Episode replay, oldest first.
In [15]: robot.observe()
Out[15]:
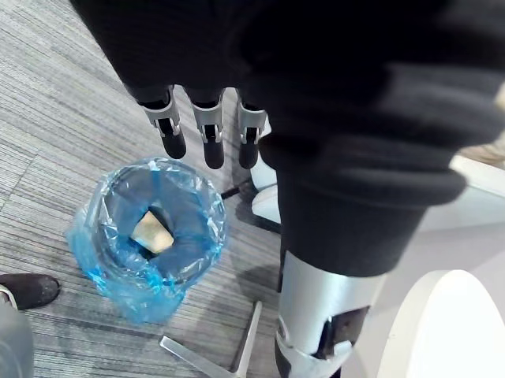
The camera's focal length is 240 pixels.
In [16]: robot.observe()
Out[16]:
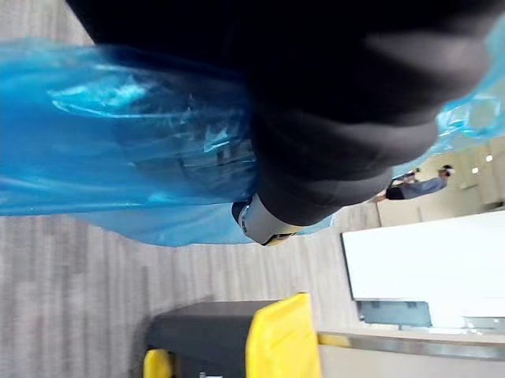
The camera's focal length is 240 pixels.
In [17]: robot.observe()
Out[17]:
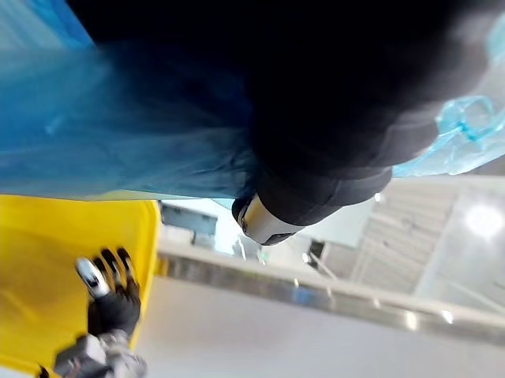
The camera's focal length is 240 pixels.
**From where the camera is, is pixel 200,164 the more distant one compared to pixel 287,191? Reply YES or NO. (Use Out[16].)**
YES.

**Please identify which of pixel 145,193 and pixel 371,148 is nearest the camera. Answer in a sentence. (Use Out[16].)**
Of pixel 145,193 and pixel 371,148, the camera is closer to pixel 371,148.

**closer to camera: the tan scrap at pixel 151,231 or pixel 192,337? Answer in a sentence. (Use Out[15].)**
Between the tan scrap at pixel 151,231 and pixel 192,337, the one closer to the camera is the tan scrap at pixel 151,231.

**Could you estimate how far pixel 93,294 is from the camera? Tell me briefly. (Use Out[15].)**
The distance from the camera to pixel 93,294 is 20.8 in.

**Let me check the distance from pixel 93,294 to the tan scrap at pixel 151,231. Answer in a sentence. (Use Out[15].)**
The actual distance between pixel 93,294 and the tan scrap at pixel 151,231 is close to 7.9 in.

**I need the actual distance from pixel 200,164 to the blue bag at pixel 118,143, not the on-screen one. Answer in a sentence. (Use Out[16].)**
The blue bag at pixel 118,143 lies at a distance from pixel 200,164 of about 1.4 in.

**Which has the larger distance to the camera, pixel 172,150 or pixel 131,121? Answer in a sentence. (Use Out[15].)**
Seen from the camera, of pixel 172,150 and pixel 131,121 the further one is pixel 131,121.

